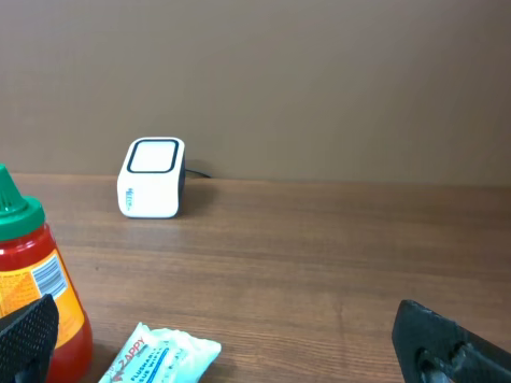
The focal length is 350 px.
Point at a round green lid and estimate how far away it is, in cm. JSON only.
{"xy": [10, 216], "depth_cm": 22.0}
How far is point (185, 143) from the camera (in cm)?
62.5
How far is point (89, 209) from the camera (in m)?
0.548
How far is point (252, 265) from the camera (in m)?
0.414
